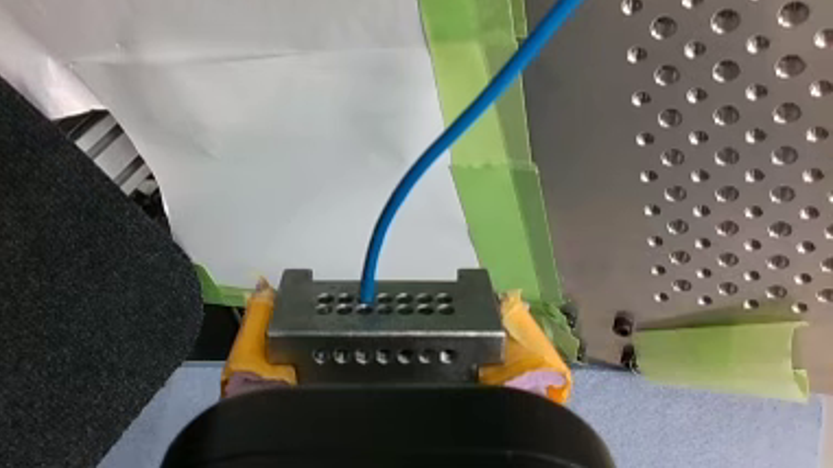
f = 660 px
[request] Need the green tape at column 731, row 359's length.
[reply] 7.4 centimeters.
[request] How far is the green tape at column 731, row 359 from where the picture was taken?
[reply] 33.1 centimeters.
